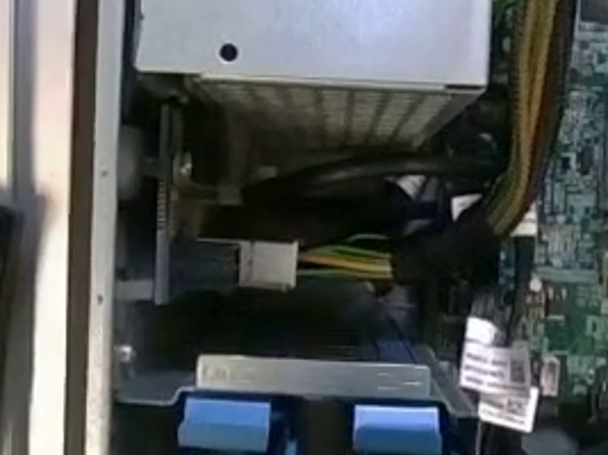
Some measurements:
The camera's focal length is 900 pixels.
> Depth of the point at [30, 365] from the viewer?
I'd estimate 33 cm.
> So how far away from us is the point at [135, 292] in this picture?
Somewhere near 17 cm.
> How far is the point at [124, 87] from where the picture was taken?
About 16 cm from the camera.
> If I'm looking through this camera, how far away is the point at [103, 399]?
Maybe 16 cm.
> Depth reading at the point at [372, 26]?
The depth is 16 cm.
